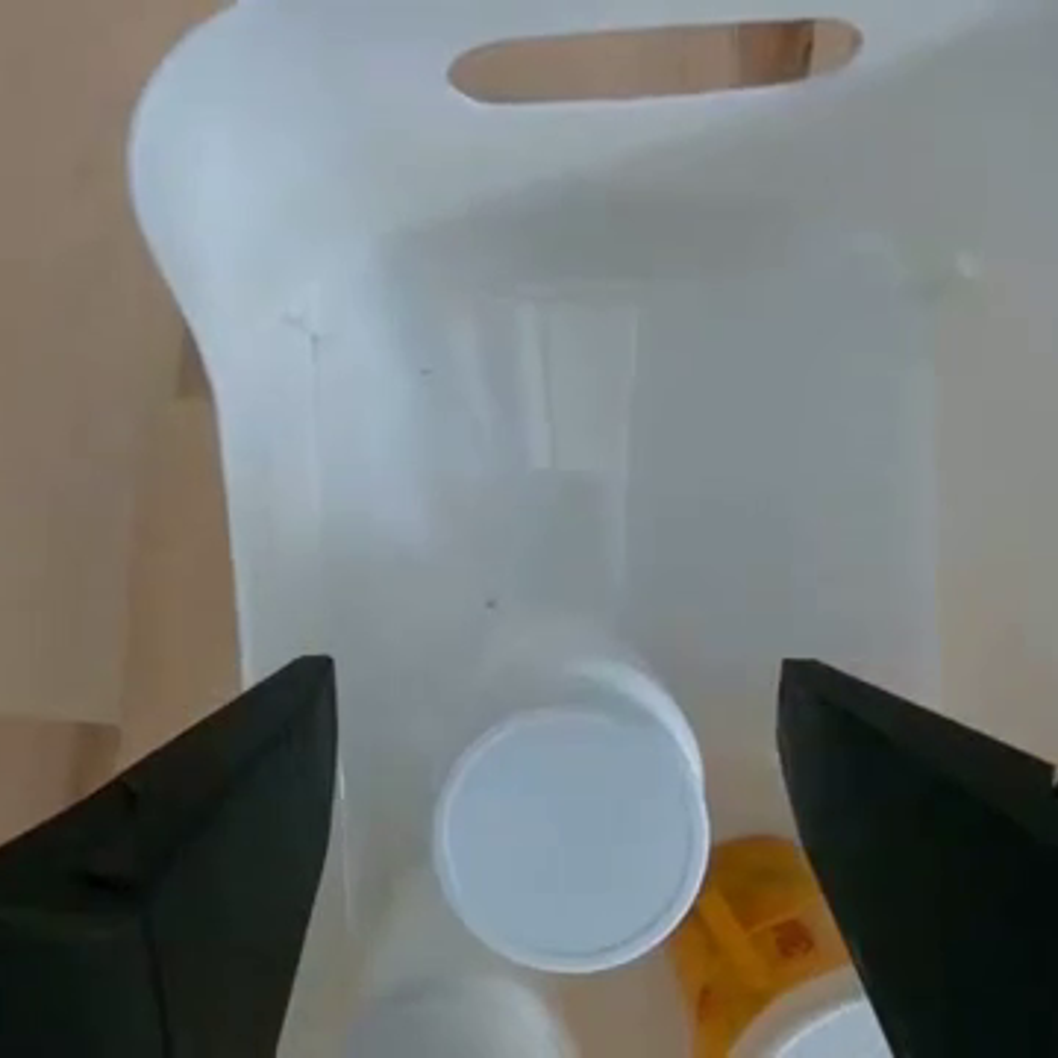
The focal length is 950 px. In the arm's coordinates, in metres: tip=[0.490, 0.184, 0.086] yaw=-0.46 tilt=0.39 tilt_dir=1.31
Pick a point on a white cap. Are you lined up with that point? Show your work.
White cap: pixel (571, 824)
Going straight down, the gripper lands at: (570, 683)
Offset right in the picture ≈ 0.000 m
Offset up in the picture ≈ -0.018 m
Picture right, in the arm's axes = (cos(yaw), sin(yaw)) = (cos(-0.46), sin(-0.46)) = (0.896, -0.444)
Picture up, in the arm's axes = (-sin(yaw), cos(yaw)) = (0.444, 0.896)
Move = offset right · picture right + offset up · picture up = 0.000 · (0.896, -0.444) + (-0.018) · (0.444, 0.896) = (-0.008, -0.016) m
Goal = tip + move = (0.490, 0.184) + (-0.008, -0.016) = (0.482, 0.168) m
Length of the move = √((-0.008)² + (-0.016)²) = 0.018 m
Lined up (within 0.02 m)? 0.018 < 0.02, so yes
